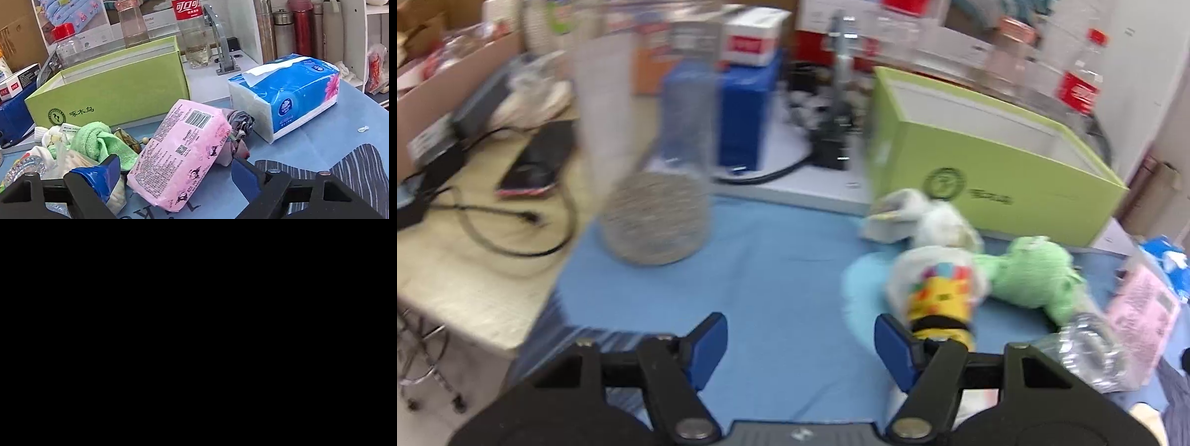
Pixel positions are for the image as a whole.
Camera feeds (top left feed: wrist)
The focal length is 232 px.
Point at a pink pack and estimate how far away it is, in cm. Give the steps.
Location: (181, 157)
Endpoints: (147, 202), (211, 106)
Apparent size = √((211 − 147)² + (202 − 106)²) = 115 px
Actual size ≈ 10.8 cm
Distance from the camera = focal length × actual size ÷ apparent size = 232 × 10.8 ÷ 115 = 21.8 cm
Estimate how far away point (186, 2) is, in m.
0.443
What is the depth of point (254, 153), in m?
0.250
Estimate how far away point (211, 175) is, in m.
0.239
